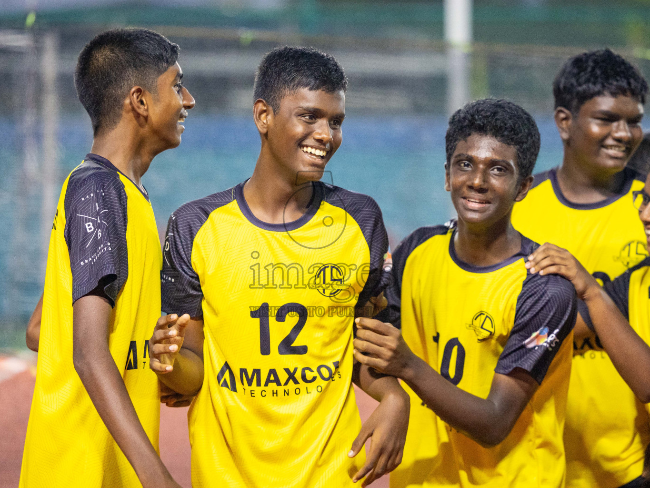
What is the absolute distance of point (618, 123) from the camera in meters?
5.74

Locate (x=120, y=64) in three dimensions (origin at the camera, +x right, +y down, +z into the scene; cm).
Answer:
(-58, -51, 421)

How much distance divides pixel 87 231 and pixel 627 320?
6.28 ft

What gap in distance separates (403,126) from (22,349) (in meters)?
5.10

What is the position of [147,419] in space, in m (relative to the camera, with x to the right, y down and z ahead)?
(-0.46, 0.46, 3.89)

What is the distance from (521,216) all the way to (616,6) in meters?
29.5

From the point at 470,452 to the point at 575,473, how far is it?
115 centimetres

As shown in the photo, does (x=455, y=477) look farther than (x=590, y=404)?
No

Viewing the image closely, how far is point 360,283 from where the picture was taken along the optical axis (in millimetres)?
4172

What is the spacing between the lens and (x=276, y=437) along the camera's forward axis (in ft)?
12.8

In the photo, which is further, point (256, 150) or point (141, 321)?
point (256, 150)

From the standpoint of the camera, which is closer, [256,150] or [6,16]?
[256,150]

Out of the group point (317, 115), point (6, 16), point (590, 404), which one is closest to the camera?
point (317, 115)

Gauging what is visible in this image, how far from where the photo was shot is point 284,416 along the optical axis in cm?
390

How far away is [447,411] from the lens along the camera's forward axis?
395 centimetres

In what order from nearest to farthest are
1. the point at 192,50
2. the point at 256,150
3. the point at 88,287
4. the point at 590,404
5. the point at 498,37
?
the point at 88,287 < the point at 590,404 < the point at 192,50 < the point at 256,150 < the point at 498,37

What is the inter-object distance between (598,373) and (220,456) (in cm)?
193

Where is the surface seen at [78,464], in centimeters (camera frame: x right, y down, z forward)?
(-60, 54, 365)

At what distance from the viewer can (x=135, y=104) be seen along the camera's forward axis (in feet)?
13.7

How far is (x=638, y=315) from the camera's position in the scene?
4.92 metres

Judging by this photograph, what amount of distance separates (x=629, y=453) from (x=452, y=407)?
155 centimetres

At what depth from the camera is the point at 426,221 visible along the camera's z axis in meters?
16.2

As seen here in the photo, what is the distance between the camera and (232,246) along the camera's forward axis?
4.05m
